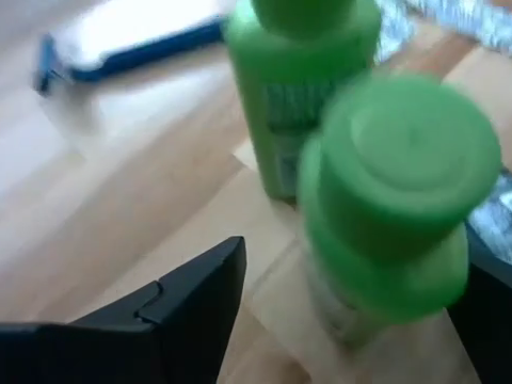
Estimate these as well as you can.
Prompt: vertical offset of the small green bottle near (400, 171) from the tool axis in the gripper's own frame?
a. down: 4 centimeters b. up: 4 centimeters
Response: b.

Prompt: How far does the camera sit from the small green bottle near (400, 171)?
a. 5 centimeters b. 9 centimeters
Response: a.

